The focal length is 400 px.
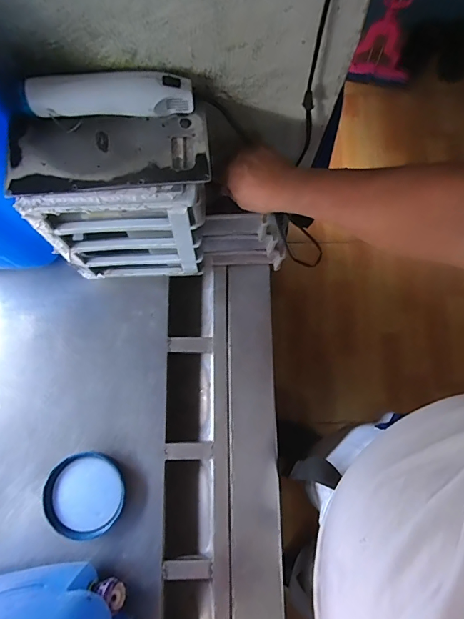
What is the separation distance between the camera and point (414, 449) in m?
0.34

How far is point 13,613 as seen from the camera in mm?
454

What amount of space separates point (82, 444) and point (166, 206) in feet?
1.38

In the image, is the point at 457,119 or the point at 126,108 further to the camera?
the point at 457,119

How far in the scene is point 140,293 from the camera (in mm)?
717

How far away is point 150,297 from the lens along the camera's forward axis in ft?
2.35

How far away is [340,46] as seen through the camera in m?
0.46

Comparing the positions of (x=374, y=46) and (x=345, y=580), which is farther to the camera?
(x=374, y=46)

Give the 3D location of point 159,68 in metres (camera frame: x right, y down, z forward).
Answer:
(-0.086, -0.286, 0.474)

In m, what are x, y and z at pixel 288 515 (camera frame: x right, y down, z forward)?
(0.174, 0.639, 1.235)

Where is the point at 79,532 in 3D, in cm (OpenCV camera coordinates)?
(-23.7, 34.7, 62.0)

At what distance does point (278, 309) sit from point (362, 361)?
0.33m

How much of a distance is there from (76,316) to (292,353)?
809 mm

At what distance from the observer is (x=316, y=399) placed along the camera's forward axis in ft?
4.47

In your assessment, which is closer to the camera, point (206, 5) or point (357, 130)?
point (206, 5)

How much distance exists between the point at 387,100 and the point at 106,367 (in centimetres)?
158.2

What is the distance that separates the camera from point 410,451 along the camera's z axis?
0.34 m

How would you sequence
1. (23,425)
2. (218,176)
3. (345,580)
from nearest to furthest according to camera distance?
1. (345,580)
2. (218,176)
3. (23,425)

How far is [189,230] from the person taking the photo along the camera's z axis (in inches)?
21.64

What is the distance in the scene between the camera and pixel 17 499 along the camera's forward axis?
2.085ft

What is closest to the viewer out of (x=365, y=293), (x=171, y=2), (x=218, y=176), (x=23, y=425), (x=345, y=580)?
(x=345, y=580)

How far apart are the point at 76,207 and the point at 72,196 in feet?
0.05

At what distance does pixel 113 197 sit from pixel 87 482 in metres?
0.45
